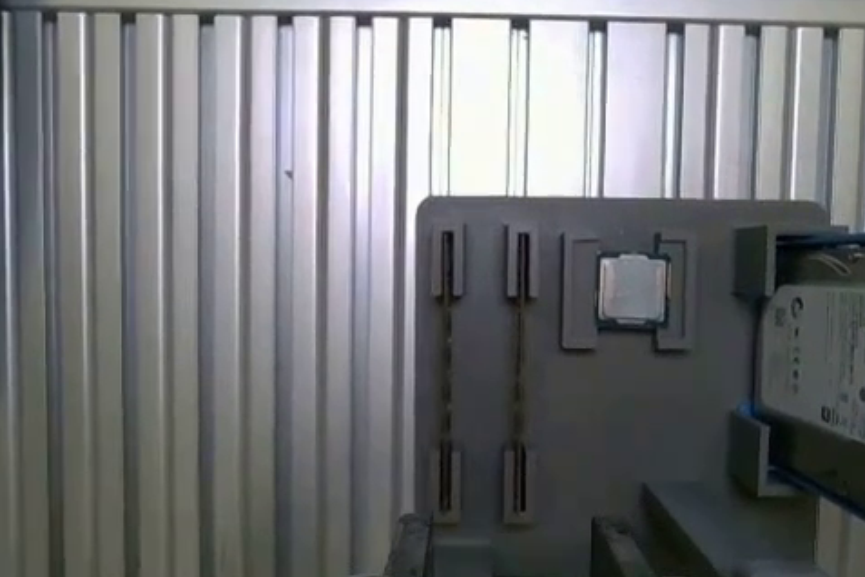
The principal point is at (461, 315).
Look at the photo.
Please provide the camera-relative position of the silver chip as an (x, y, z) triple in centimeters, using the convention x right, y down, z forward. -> (8.2, -1.6, 34.7)
